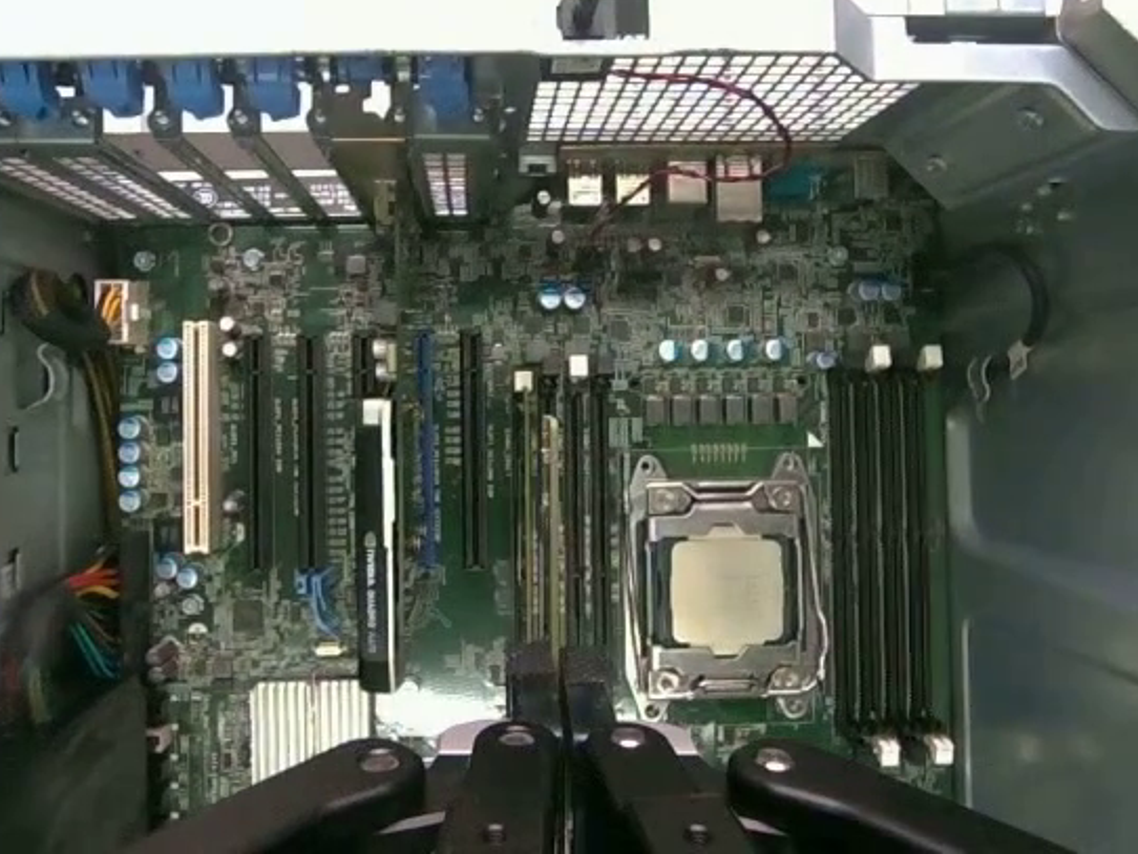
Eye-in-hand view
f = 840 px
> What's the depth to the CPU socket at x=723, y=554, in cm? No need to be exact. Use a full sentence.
In camera coordinates, the CPU socket at x=723, y=554 has a depth of 32 centimeters.
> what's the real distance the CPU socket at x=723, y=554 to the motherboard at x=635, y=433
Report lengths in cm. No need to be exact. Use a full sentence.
In the real scene, the CPU socket at x=723, y=554 and the motherboard at x=635, y=433 are separated by 6 centimeters, point to point.
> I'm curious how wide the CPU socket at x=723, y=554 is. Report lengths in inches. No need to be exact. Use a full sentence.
A gripper closing on the CPU socket at x=723, y=554 needs an opening of about 3 inches.
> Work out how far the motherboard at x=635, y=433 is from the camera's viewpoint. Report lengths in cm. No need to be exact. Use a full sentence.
Looking through the camera, the motherboard at x=635, y=433 is about 32 centimeters away.
